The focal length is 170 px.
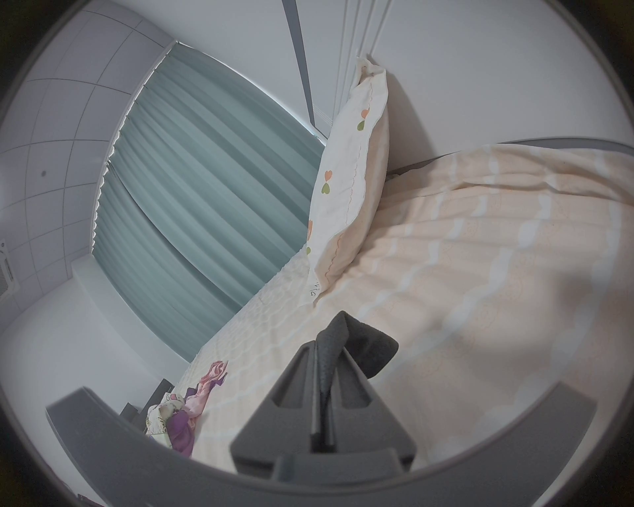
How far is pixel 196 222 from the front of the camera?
4.285 ft

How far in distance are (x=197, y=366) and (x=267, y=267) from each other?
909 mm

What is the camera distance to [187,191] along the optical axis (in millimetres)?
1217

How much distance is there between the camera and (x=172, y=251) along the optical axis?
140.3 cm

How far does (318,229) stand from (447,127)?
0.928ft

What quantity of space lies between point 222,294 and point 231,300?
11.0 cm

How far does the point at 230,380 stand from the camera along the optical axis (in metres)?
0.325

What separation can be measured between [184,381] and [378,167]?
151.9cm

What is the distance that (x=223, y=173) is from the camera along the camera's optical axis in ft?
3.864

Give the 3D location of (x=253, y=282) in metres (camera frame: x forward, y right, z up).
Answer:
(1.476, -0.564, -0.259)

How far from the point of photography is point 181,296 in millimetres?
1573

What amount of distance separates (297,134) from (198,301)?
1839 millimetres

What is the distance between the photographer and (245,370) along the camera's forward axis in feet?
1.006

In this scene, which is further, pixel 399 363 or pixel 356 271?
pixel 356 271

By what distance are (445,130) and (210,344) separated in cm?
159.8

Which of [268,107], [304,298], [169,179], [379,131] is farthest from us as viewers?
[169,179]

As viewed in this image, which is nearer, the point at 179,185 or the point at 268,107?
the point at 268,107

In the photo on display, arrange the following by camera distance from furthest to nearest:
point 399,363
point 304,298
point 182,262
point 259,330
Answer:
point 182,262 → point 259,330 → point 304,298 → point 399,363

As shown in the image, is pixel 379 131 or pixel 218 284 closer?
pixel 379 131

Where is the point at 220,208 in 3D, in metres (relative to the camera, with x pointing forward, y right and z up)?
(1.265, -0.781, 0.372)

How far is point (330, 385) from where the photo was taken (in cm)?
5.8

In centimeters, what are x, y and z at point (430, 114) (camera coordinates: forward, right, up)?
(18.9, 17.9, 21.8)

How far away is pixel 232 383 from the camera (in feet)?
0.994
